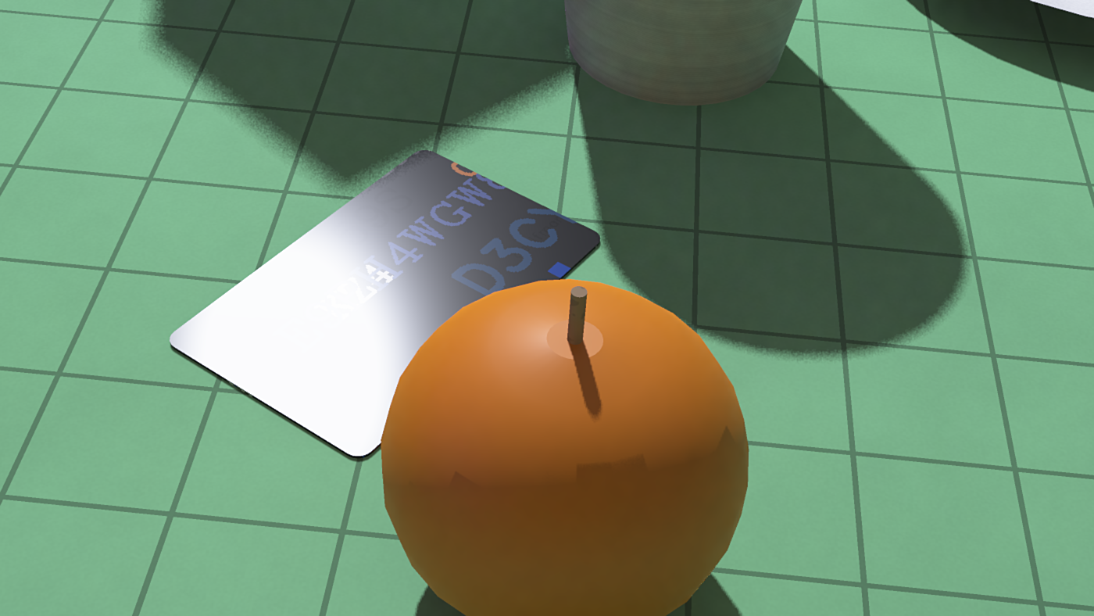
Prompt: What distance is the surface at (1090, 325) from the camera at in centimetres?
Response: Around 32.3 cm.

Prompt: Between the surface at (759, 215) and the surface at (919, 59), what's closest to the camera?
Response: The closer one is the surface at (759, 215).

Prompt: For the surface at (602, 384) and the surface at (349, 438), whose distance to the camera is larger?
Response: The surface at (349, 438), by depth.

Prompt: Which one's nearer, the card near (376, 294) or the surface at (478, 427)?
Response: The surface at (478, 427) is the nearer one.

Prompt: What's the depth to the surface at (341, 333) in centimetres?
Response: It's roughly 30.8 cm from the lens.

